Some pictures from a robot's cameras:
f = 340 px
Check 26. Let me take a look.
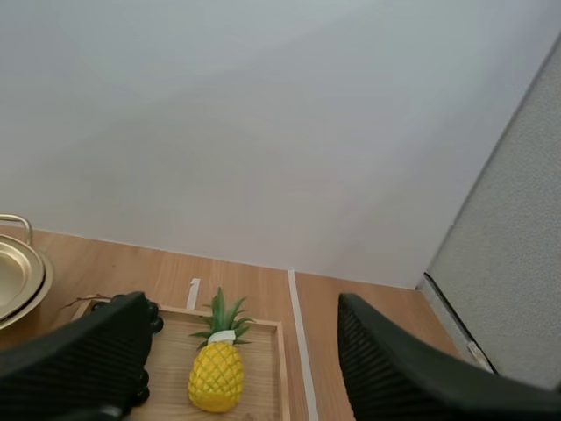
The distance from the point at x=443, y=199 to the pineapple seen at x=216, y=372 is 46.4 centimetres.
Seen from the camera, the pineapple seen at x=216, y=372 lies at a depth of 34.2 centimetres.
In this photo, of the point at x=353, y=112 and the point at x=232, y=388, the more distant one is the point at x=353, y=112.
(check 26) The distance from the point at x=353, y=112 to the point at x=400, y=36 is 11.6 centimetres.
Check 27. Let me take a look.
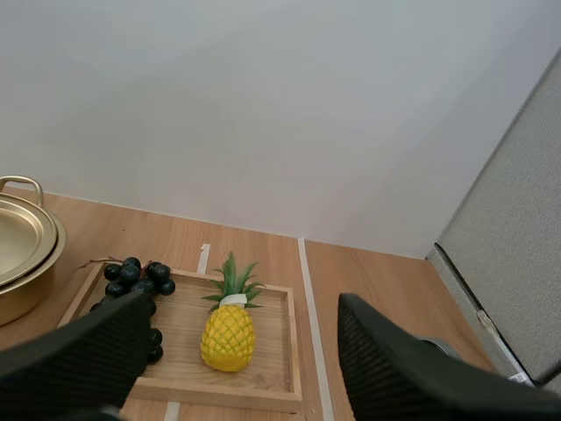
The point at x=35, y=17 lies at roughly 41.3 centimetres from the camera.
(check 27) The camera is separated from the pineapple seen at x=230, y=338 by 34.5 centimetres.
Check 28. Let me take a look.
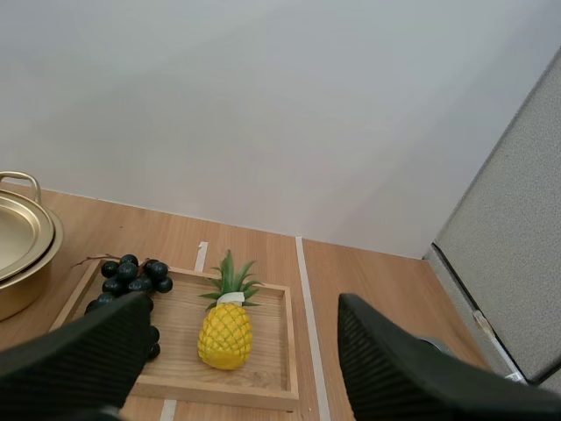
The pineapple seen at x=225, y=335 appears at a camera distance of 34.5 centimetres.
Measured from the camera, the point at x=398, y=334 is 8.1 centimetres away.
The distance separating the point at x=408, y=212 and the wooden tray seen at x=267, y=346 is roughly 35.8 centimetres.
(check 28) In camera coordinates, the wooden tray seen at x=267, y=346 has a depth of 41.0 centimetres.
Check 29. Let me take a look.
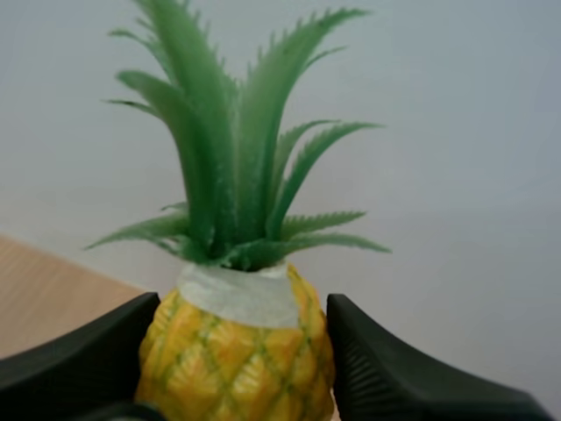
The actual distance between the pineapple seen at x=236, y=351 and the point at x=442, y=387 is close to 4.4 centimetres.
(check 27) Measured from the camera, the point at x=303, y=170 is 55.3 centimetres away.
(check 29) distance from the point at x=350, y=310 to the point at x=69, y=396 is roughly 7.3 centimetres
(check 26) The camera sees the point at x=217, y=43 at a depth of 44.1 centimetres.
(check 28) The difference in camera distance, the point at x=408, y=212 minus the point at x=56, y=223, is 21.4 centimetres.
